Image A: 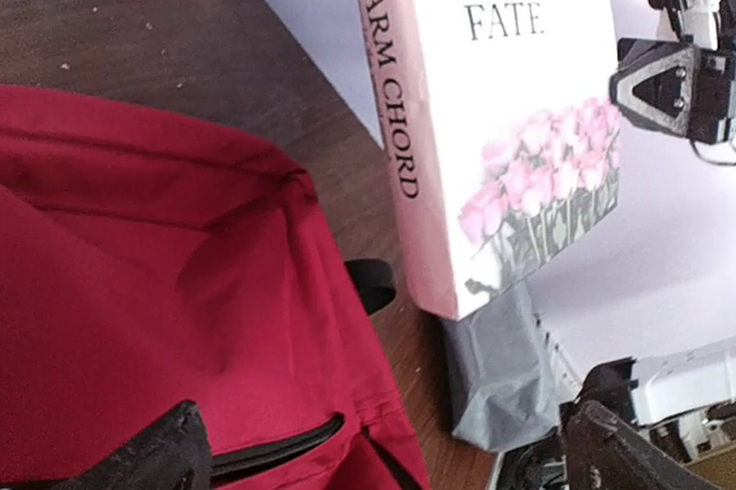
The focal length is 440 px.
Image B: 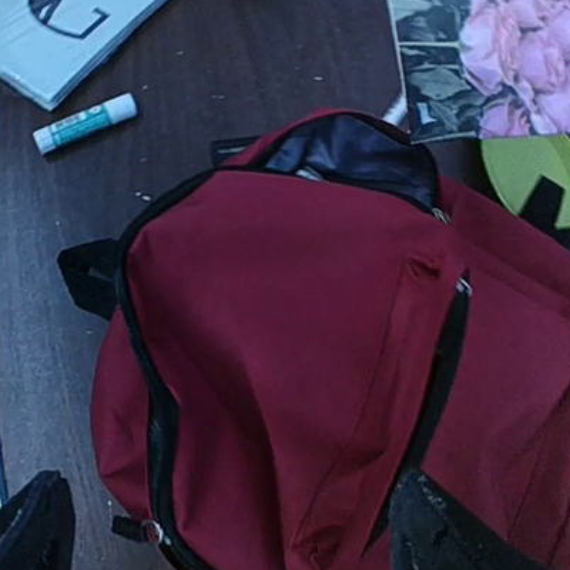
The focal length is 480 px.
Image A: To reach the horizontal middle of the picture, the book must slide left.
